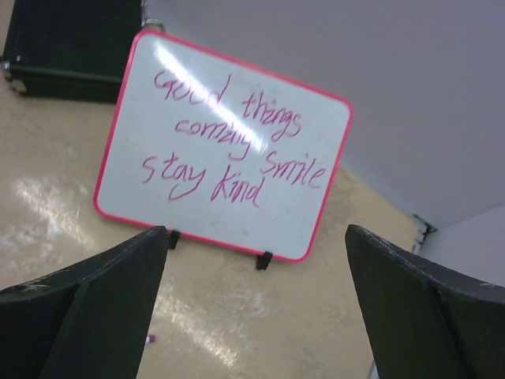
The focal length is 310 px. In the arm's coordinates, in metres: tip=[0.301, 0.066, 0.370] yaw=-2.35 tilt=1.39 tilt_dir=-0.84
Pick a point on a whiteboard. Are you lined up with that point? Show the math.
Whiteboard: pixel (223, 149)
Going straight down, the gripper lands at: (179, 319)
Gap right in the picture ≈ 0.028 m
Gap up in the picture ≈ 0.232 m
Picture right, in the arm's axes = (cos(yaw), sin(yaw)) = (cos(-2.35), sin(-2.35)) = (-0.703, -0.711)
Picture up, in the arm's axes = (-sin(yaw), cos(yaw)) = (0.711, -0.703)
Move = gap right × picture right + gap up × picture up = 0.028 × (-0.703, -0.711) + 0.232 × (0.711, -0.703) = (0.145, -0.183) m
Target = tip + move = (0.301, 0.066) + (0.145, -0.183) = (0.446, -0.117) m
Distance to move = √(0.145² + (-0.183)²) = 0.233 m
Lined up (within 0.02 m)? 0.233 ≥ 0.02, so no
